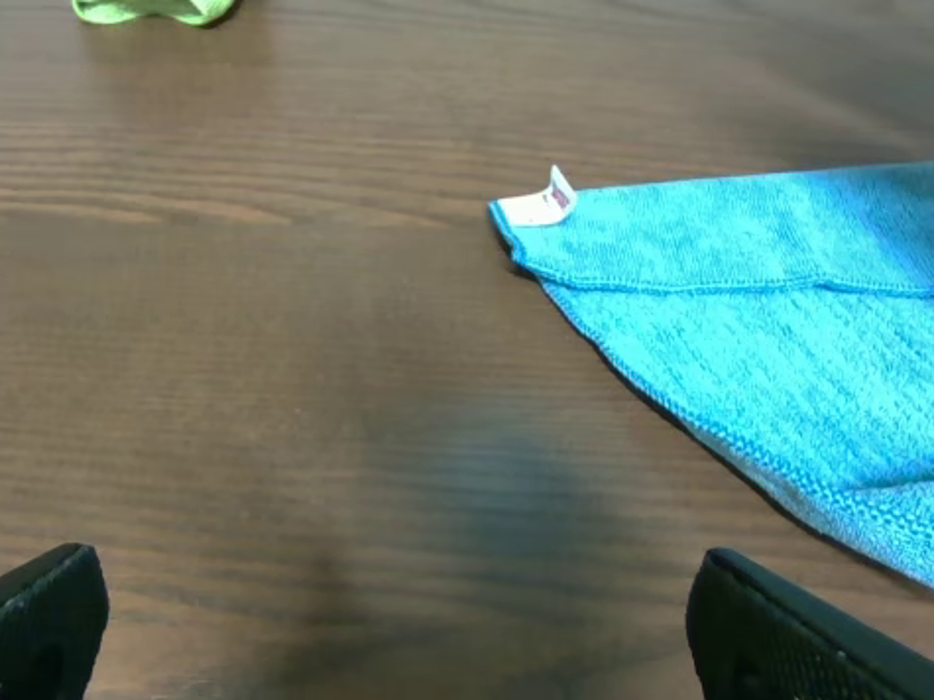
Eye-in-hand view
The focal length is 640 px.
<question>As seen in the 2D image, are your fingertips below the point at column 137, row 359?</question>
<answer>Yes.</answer>
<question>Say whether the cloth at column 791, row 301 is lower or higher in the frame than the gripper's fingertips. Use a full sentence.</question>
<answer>In the frame, the cloth at column 791, row 301 appears higher than the gripper's fingertips.</answer>
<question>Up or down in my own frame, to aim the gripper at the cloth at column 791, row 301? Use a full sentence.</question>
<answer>To aim directly at the cloth at column 791, row 301, the end effector must shift, in its own frame, down.</answer>
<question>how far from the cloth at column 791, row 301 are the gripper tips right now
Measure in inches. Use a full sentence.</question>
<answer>The Euclidean distance from the gripper fingertips to the cloth at column 791, row 301 is 10.3 inches.</answer>
